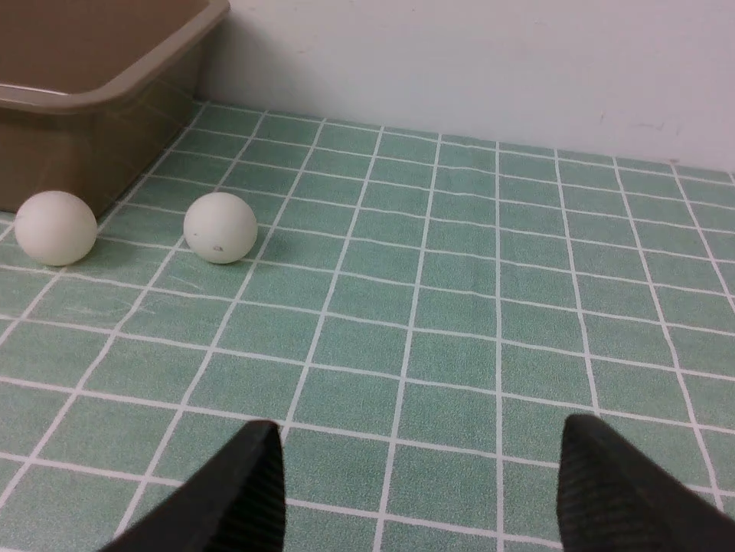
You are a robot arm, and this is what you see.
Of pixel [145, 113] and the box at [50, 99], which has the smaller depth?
box at [50, 99]
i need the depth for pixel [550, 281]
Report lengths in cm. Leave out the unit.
42.1
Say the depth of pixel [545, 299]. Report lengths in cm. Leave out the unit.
40.5
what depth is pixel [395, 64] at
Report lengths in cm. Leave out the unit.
55.8
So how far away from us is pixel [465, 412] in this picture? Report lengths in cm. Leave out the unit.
32.5
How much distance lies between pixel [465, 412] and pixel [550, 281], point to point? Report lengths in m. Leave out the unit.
0.131
